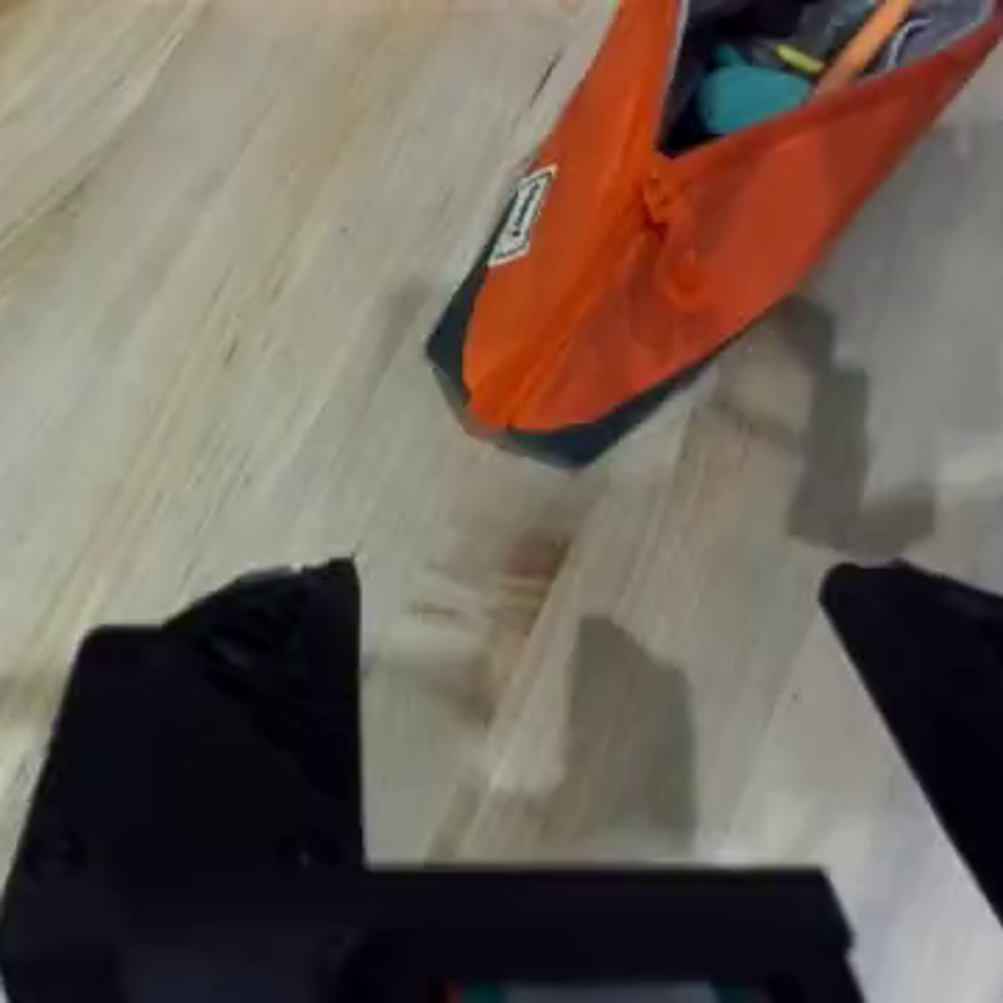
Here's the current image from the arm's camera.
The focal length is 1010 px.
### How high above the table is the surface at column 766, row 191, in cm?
7.9

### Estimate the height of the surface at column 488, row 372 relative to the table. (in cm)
4.1

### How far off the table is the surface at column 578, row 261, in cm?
8.3

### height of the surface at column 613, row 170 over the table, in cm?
9.2

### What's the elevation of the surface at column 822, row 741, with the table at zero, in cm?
0.0

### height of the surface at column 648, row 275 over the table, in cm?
7.8

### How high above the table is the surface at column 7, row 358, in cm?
0.0

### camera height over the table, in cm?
36.2

